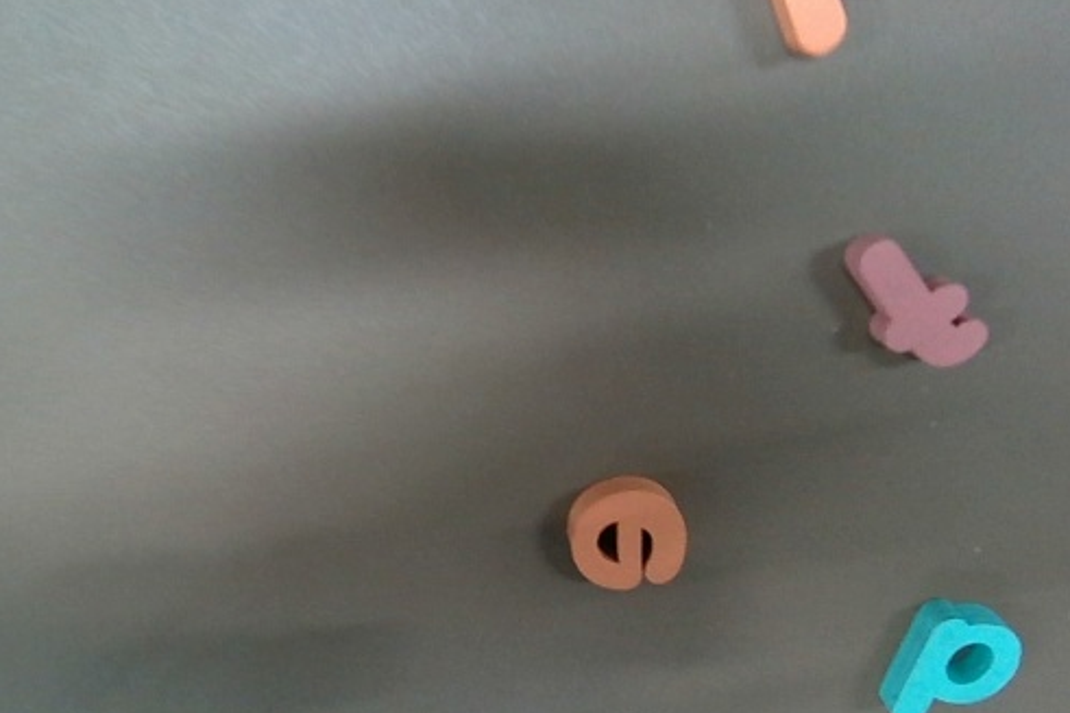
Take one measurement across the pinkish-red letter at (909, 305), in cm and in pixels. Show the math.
Actual size ≈ 1.4 cm
Endpoints: (884, 344), (926, 281)
Size in pixels = √((926 - 884)² + (344 - 281)²) = 76 px
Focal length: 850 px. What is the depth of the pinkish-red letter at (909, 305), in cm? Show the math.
Distance = focal length × actual size / size in pixels = 850 × 1.4 / 76 = 15.7 cm
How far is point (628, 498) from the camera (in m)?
0.182
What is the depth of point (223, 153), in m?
0.162
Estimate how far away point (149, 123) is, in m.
0.160
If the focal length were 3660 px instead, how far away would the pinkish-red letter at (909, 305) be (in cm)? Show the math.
Distance = focal length × actual size / size in pixels = 3660 × 1.4 / 76 = 67.4 cm
